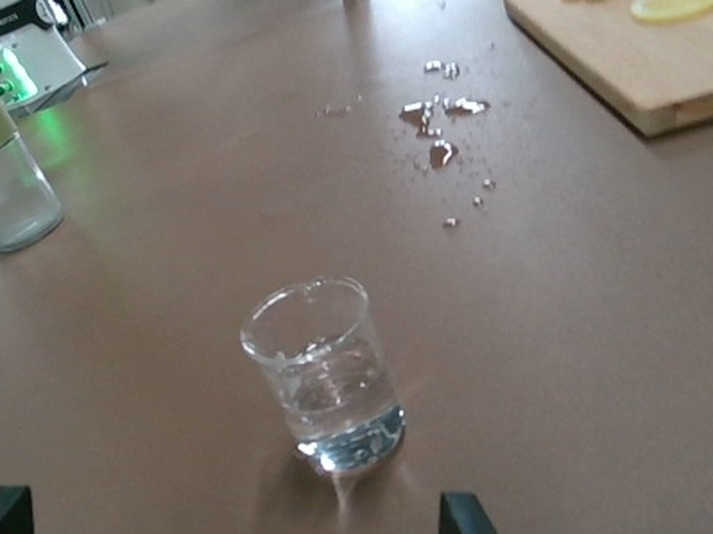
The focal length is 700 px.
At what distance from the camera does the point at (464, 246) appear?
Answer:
About 368 millimetres.
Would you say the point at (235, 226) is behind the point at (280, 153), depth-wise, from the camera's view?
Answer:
No.
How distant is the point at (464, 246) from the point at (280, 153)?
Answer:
About 238 millimetres.
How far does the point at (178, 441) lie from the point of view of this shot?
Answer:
About 304 millimetres.
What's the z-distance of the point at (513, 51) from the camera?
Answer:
About 589 millimetres.
